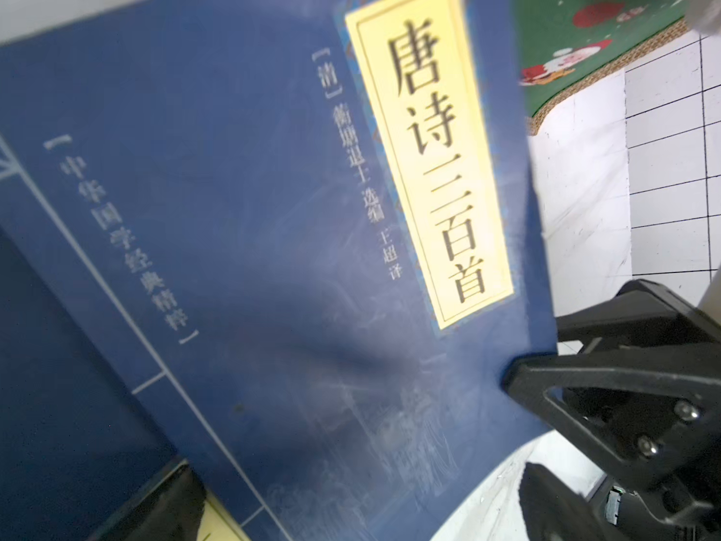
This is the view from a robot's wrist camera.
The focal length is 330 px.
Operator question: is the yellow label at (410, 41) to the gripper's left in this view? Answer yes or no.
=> No.
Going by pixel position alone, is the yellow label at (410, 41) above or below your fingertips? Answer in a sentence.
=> The yellow label at (410, 41) appears above the fingertips in the picture.
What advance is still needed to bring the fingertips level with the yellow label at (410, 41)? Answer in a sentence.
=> The gripper's remaining advance to be level with the yellow label at (410, 41) is 3.5 centimeters.
